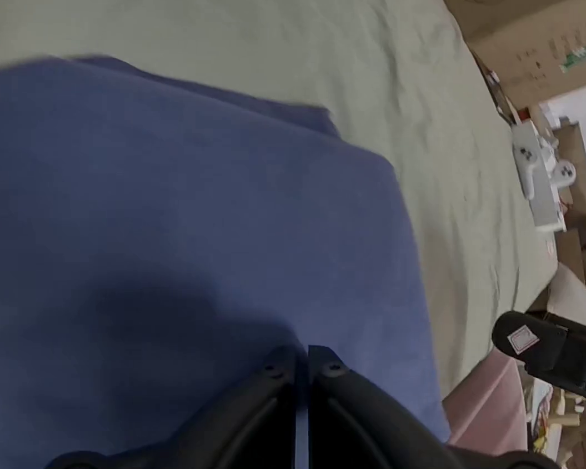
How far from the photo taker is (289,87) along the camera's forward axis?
0.177 meters

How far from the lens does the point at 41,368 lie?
7.4cm

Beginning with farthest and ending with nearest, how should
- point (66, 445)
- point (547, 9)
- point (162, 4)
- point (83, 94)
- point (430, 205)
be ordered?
point (547, 9) → point (430, 205) → point (162, 4) → point (83, 94) → point (66, 445)

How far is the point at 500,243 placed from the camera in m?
0.378

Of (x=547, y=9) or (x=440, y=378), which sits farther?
(x=547, y=9)

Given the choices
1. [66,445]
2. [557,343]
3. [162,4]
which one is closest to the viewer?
[66,445]

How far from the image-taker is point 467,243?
29.7 centimetres

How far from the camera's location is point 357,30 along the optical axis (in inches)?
9.66

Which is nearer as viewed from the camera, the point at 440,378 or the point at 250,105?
the point at 250,105

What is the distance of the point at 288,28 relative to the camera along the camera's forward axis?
188mm

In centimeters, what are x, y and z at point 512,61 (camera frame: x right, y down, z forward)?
(57.8, -45.1, 61.5)

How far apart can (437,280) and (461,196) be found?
120 millimetres

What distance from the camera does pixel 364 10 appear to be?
266mm

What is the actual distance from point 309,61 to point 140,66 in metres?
0.116

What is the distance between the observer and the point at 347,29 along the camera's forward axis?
0.774 feet

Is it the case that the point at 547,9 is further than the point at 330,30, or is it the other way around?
the point at 547,9

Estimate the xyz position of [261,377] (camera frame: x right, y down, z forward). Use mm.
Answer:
(-9, 42, 87)

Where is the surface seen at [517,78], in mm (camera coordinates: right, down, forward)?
(649, -445, 687)

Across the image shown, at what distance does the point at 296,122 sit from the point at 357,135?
58mm

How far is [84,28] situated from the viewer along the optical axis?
105 millimetres

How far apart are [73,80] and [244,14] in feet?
0.397

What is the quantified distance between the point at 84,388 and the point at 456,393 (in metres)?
0.304

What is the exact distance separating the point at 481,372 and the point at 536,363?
0.363ft
